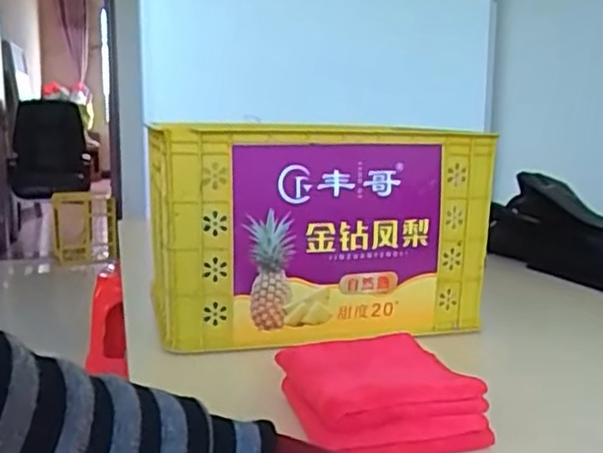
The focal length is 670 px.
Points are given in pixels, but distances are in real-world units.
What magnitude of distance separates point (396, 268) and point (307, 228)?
0.153 meters

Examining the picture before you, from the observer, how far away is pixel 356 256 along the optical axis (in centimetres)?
91.4

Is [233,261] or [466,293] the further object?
[466,293]

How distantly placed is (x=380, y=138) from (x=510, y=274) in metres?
0.599

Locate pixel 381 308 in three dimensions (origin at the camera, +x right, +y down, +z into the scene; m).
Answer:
(0.112, 0.115, 0.942)

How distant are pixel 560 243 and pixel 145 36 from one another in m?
1.590

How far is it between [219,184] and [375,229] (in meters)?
0.224

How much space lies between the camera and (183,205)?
839mm

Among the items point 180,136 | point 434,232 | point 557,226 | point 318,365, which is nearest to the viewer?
point 318,365

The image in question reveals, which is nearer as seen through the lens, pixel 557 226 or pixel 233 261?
pixel 233 261

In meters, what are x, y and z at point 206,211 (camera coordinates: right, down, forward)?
(-0.119, -0.018, 0.845)

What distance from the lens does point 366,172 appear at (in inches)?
35.06

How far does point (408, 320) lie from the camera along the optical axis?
966mm

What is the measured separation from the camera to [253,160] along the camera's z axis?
2.844ft

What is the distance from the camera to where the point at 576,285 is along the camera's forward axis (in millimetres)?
1280

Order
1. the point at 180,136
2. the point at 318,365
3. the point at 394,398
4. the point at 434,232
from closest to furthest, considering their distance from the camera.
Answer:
1. the point at 394,398
2. the point at 318,365
3. the point at 180,136
4. the point at 434,232

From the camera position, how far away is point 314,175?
0.869m

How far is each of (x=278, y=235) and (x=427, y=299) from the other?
0.249m

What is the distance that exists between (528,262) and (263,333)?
0.760 meters

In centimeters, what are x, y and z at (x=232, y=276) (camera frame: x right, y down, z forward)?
(-9.0, 6.5, 87.5)

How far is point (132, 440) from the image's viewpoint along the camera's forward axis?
0.778ft

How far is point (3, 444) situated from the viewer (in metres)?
0.207

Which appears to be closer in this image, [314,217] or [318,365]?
[318,365]
